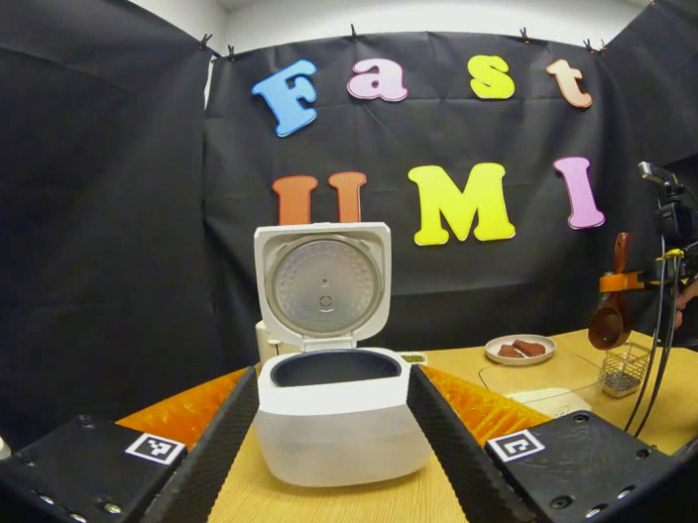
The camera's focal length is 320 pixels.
Query: Depth-wise, which is further back, the surface at column 106, row 113 or the surface at column 256, row 153? Answer in JSON.
Result: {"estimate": "surface at column 256, row 153"}
Query: which is deeper the surface at column 288, row 122 or the surface at column 98, row 114
Answer in JSON.
Result: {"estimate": "surface at column 288, row 122"}
Query: How far off is the surface at column 265, row 63 from whoever took this picture (inches)? Round it. Answer in JSON.
Result: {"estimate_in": 39}
Query: Compute the depth of the surface at column 404, row 209 in camera coordinates. I need it in inches. Round it. Answer in JSON.
Result: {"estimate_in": 38}
Query: How much distance lies between the surface at column 106, row 113 and the surface at column 288, row 122, point to point (inches)? Round it. Answer in JSON.
Result: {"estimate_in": 25}
Query: Say the depth of the surface at column 398, row 346. I need it in inches. Round it. Answer in JSON.
Result: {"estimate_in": 38}
